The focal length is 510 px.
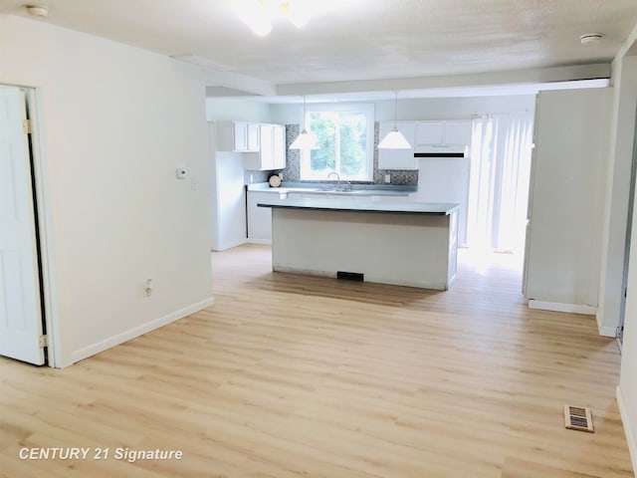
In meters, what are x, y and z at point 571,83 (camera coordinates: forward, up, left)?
(5.56, 1.71, -2.79)

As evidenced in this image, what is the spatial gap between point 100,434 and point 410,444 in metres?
1.65

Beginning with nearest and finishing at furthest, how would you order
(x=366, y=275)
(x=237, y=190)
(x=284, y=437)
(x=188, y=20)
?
(x=284, y=437) < (x=188, y=20) < (x=366, y=275) < (x=237, y=190)

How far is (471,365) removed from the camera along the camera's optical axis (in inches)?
142

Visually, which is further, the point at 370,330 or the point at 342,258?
the point at 342,258

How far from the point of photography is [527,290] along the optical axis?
16.3ft

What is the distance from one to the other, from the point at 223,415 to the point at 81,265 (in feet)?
5.22

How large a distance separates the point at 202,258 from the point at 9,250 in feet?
5.62

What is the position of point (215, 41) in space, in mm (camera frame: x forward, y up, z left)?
(3758, 1469, 766)

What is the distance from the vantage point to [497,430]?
275 centimetres

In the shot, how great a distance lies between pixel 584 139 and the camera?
457 cm

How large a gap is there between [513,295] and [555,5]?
3282 mm

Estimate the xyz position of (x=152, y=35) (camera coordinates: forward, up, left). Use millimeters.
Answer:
(3564, 1436, 1169)

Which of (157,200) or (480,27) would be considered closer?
(480,27)

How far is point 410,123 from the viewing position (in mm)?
8000

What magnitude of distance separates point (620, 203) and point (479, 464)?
276 cm

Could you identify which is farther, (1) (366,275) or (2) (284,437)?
(1) (366,275)

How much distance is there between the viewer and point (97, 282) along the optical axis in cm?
377

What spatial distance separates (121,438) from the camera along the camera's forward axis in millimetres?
2672

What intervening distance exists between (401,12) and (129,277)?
9.24ft

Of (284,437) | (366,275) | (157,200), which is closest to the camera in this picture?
(284,437)

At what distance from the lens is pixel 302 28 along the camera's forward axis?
11.0 feet

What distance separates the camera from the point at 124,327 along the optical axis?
13.3 feet
